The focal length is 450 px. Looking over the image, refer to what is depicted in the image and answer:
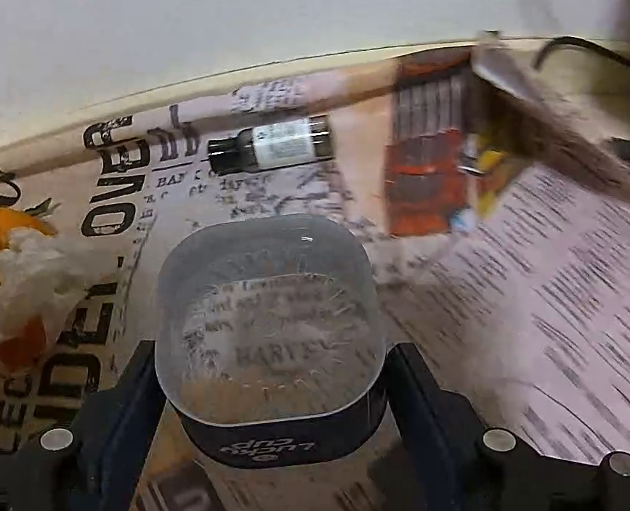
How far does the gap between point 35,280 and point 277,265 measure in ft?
0.524

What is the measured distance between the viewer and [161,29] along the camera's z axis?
26.2 centimetres

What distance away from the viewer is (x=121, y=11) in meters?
0.246

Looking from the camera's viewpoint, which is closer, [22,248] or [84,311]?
[22,248]

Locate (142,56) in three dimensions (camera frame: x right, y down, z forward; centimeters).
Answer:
(-12.0, -14.1, 27.6)

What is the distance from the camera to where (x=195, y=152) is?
291 millimetres

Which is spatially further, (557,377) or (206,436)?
(557,377)

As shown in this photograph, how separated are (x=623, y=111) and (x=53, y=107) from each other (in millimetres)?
426

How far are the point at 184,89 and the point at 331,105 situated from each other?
0.332ft

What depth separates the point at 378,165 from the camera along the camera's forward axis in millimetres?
261

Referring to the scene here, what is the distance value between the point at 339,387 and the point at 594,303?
16.7 centimetres

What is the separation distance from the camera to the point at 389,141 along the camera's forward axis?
271 mm

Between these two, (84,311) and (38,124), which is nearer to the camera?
(84,311)

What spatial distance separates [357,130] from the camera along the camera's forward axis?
280 mm

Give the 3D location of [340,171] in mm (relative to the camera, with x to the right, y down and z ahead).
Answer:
(15, -50, 263)

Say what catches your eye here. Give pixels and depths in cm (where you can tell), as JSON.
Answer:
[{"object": "clear plastic cup", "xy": [272, 329]}, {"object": "small dark bottle", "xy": [275, 144], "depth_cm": 26.2}]

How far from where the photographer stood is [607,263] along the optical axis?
20.5 centimetres

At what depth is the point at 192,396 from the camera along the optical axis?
96 mm
